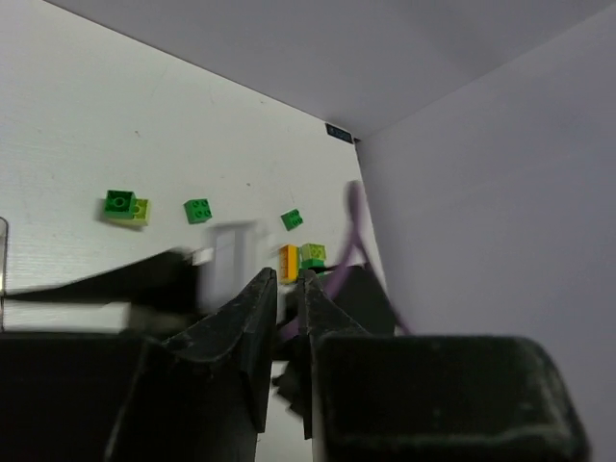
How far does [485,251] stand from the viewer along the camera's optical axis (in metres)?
0.824

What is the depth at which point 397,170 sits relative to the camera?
38.72 inches

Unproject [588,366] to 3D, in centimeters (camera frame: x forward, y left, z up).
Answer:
(69.0, -53.2, -24.3)

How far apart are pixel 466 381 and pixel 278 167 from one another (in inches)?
29.39

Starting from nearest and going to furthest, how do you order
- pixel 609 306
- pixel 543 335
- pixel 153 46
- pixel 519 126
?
1. pixel 153 46
2. pixel 609 306
3. pixel 543 335
4. pixel 519 126

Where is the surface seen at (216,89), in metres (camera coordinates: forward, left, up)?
(0.697, 0.157, 0.268)

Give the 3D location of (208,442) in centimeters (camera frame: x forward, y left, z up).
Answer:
(6.0, 1.5, -3.3)

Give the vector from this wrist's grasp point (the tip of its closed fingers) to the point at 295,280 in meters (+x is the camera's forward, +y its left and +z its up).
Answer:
(0.522, 0.003, -0.064)

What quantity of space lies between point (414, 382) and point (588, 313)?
85.6 centimetres

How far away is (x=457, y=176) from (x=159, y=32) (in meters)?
0.680

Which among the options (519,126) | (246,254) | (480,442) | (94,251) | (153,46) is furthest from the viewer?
(519,126)

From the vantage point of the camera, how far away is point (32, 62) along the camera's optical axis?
0.478 metres

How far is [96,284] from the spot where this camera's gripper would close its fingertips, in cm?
14.0

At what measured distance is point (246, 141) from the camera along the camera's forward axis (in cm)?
71.7

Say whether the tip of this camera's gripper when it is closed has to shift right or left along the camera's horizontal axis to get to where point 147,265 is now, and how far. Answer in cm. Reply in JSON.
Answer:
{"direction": "left", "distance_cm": 8.1}

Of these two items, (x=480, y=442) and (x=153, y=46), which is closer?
(x=480, y=442)

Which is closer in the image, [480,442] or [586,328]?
[480,442]

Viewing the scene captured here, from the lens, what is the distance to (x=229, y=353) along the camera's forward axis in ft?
0.220

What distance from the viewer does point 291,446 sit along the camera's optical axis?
0.592 meters

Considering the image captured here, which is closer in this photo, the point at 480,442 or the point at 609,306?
the point at 480,442

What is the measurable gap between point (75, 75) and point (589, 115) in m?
0.881

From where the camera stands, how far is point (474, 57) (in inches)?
30.81

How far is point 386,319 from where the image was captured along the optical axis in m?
0.264

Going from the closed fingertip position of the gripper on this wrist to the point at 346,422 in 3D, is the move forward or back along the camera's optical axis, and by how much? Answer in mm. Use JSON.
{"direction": "back", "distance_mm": 113}

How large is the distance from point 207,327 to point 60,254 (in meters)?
0.440

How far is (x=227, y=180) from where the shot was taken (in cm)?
65.6

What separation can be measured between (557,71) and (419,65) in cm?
27.2
